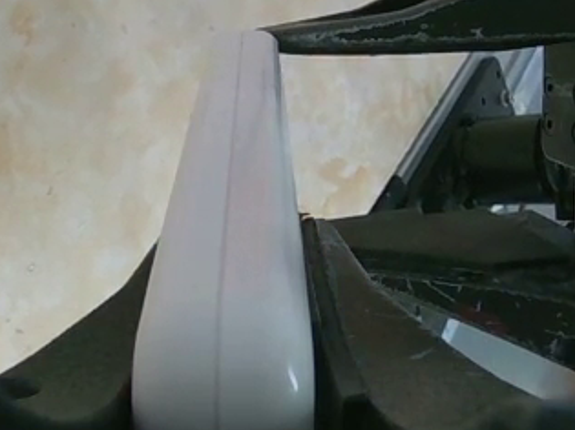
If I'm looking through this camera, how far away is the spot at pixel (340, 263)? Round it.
12 cm
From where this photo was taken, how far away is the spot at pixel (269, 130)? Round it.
12 cm
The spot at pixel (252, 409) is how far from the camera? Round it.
7 cm
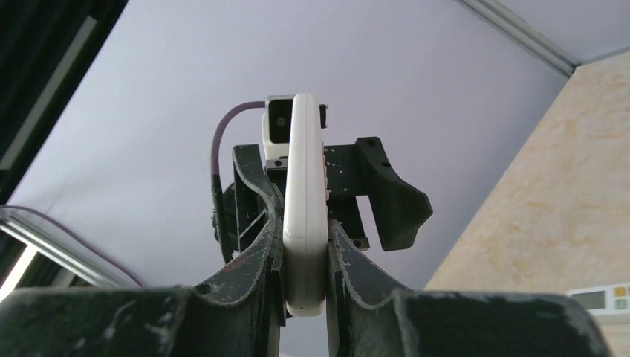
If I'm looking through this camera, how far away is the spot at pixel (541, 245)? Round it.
50 cm
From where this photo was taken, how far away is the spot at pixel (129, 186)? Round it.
76 cm
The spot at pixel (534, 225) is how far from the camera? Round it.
53 cm
